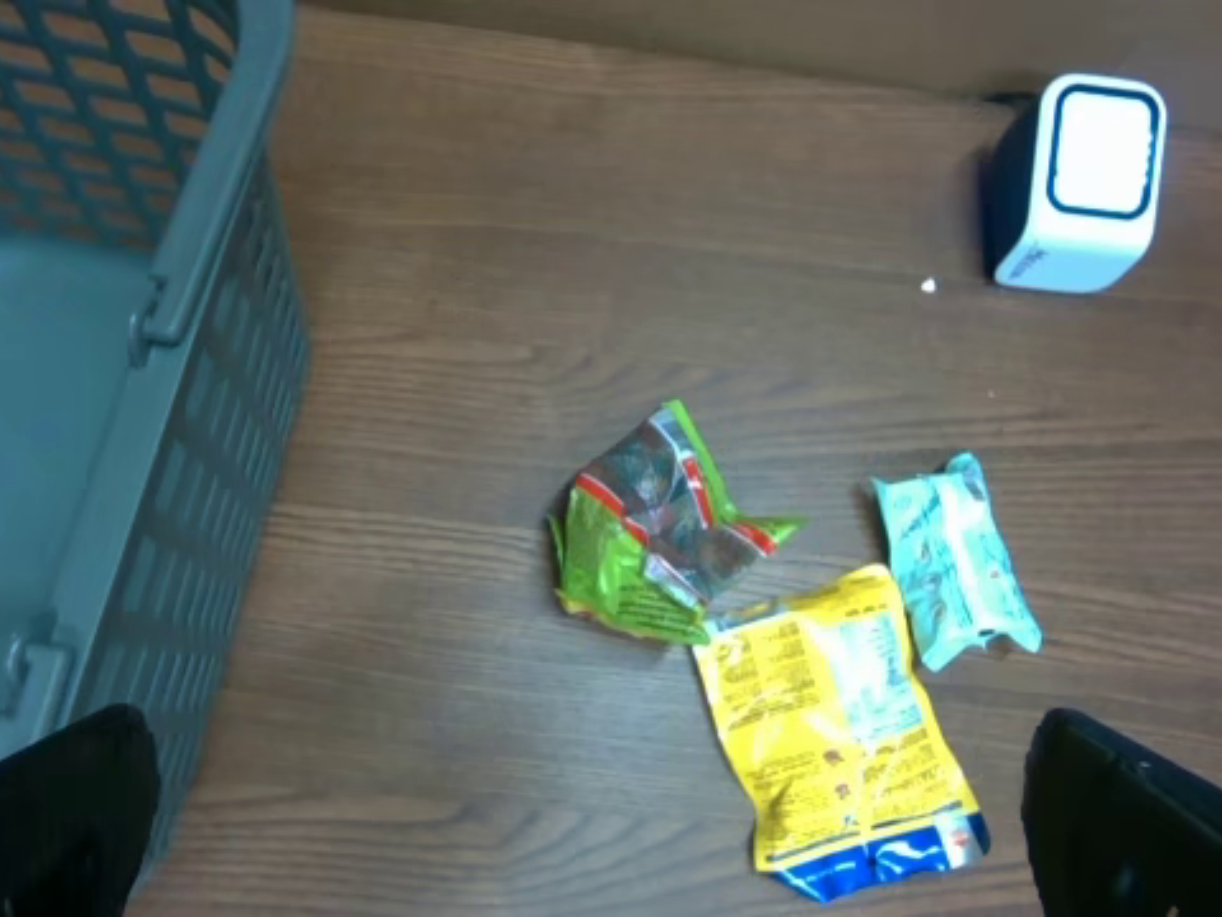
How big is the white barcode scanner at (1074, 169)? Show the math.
True span ~ 14.3 cm
Opposite edges: (1061, 292), (1085, 74)
Apparent span = sqrt((1085 - 1061)**2 + (292 - 74)**2) = 219 px
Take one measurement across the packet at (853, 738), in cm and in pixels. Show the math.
True span ~ 12.4 cm
Opposite edges: (738, 780), (930, 711)
Apparent span = sqrt((930 - 738)**2 + (780 - 711)**2) = 204 px
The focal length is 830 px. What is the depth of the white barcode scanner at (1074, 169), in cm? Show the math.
Depth = focal length * true span / apparent span = 830 * 14.3 / 219 = 54.2 cm
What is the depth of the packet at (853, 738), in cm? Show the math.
Depth = focal length * true span / apparent span = 830 * 12.4 / 204 = 50.5 cm
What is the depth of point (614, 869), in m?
0.467
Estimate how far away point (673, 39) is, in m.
0.620
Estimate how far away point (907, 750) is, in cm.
48.5
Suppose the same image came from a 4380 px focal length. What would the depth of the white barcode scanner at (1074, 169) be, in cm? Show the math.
Depth = focal length * true span / apparent span = 4380 * 14.3 / 219 = 286.0 cm
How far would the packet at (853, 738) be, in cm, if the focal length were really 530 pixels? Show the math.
Depth = focal length * true span / apparent span = 530 * 12.4 / 204 = 32.2 cm
